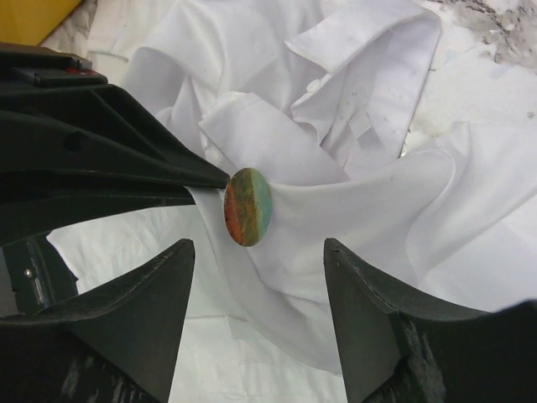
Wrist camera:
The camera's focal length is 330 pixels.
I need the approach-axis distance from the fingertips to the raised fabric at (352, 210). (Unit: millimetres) 45 millimetres or so.
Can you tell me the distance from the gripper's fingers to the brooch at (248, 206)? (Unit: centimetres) Roughly 3.4 centimetres.
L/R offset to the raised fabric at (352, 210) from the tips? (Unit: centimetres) Probably 5.7 centimetres to the right.
